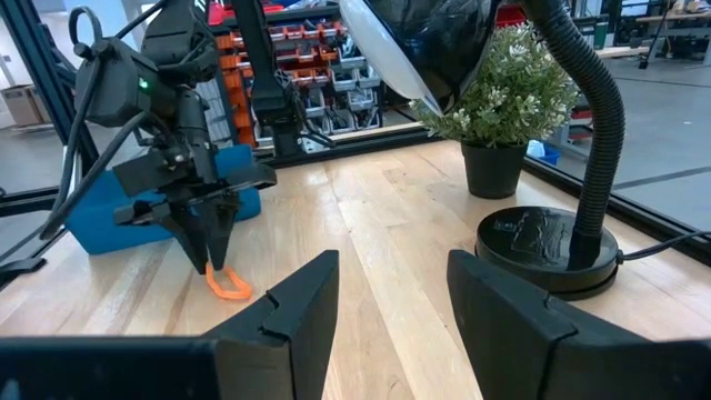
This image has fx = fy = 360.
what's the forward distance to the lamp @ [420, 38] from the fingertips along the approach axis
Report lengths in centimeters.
~13.8 cm.
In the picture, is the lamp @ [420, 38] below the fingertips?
No.
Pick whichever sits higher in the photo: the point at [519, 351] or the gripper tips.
The gripper tips.
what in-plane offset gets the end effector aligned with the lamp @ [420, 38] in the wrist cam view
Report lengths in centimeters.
Right by 2.7 cm, up by 7.2 cm.
